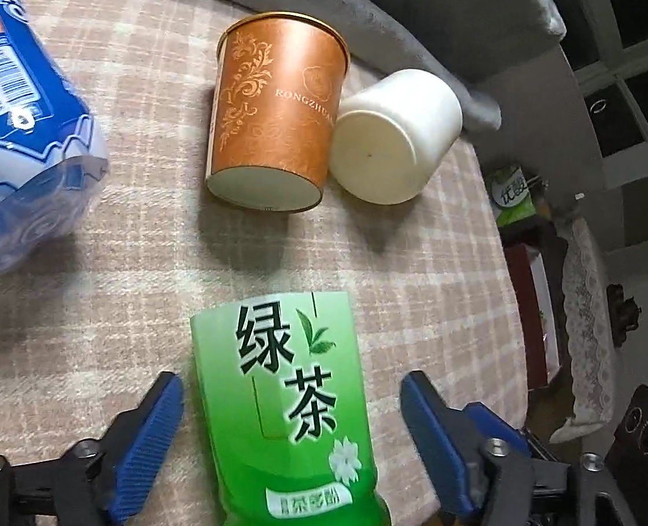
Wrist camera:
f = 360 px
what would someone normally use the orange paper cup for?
it's normally used for holding drinks.
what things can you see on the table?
there's an orange paper cup, a white cup, a green package with chinese writing and a blue plastic package on a plaid cloth.
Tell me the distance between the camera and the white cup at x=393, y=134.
About 17.7 cm.
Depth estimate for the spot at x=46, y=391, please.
That's 9.1 cm.
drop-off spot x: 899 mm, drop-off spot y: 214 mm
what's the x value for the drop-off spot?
the drop-off spot's x value is 899 mm.
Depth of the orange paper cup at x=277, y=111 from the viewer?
Somewhere near 13.1 cm.
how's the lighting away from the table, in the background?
fairly dim
